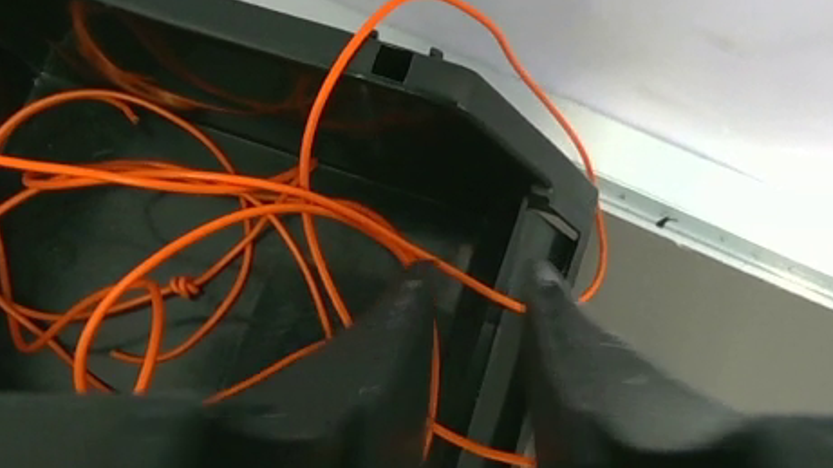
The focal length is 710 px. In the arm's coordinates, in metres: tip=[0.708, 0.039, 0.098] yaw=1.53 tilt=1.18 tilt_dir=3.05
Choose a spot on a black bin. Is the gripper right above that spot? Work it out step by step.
Black bin: pixel (420, 141)
Where the gripper would land: (466, 295)
Offset right in the image ≈ -0.012 m
Offset up in the image ≈ 0.035 m
Image right, in the arm's axes = (cos(yaw), sin(yaw)) = (cos(1.53), sin(1.53)) = (0.041, 0.999)
Image up, in the arm's axes = (-sin(yaw), cos(yaw)) = (-0.999, 0.041)
Move = offset right × image right + offset up × image up = -0.012 × (0.041, 0.999) + 0.035 × (-0.999, 0.041) = (-0.035, -0.011) m
Target = tip + move = (0.708, 0.039) + (-0.035, -0.011) = (0.673, 0.028) m
Distance to move = √((-0.035)² + (-0.011)²) = 0.037 m
Lined up (within 0.02 m)? 0.037 ≥ 0.02, so no
